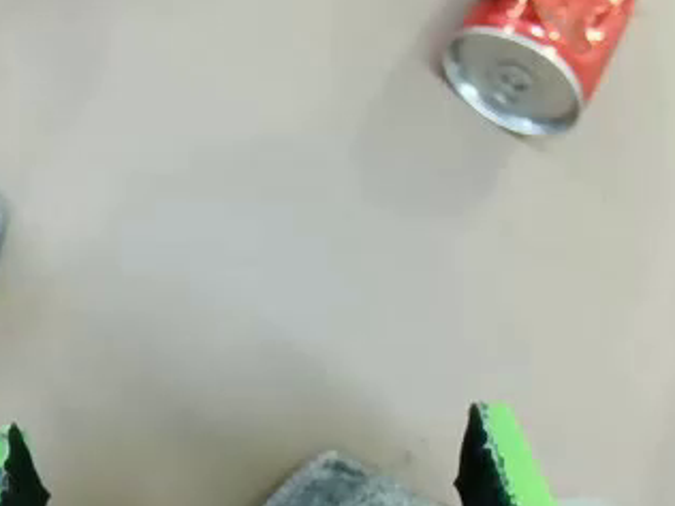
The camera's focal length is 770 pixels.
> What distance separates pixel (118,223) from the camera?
243 mm
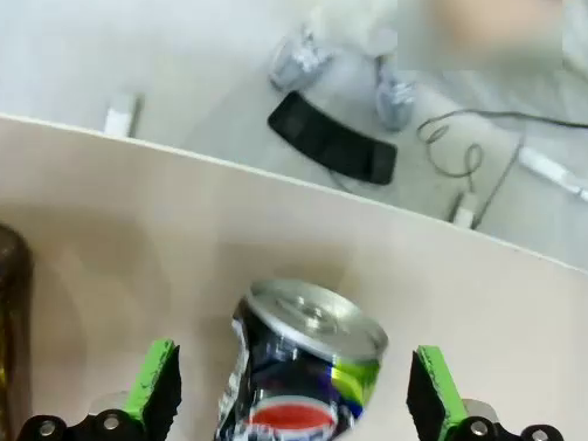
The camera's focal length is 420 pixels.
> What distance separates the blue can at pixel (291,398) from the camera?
127 mm
